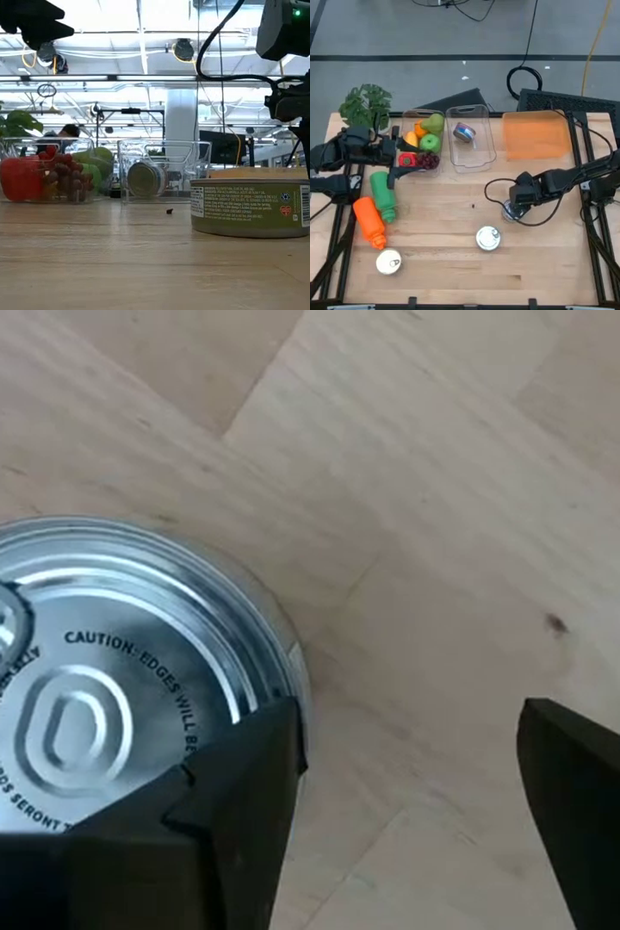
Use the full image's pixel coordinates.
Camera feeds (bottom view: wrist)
<question>Gripper needs to face the silver-topped tin can at (57, 724). What's the shift across and up/down? Roughly is fine. Tell me briefly.</question>
<answer>Just 0.07 m left and 0.00 m down.</answer>
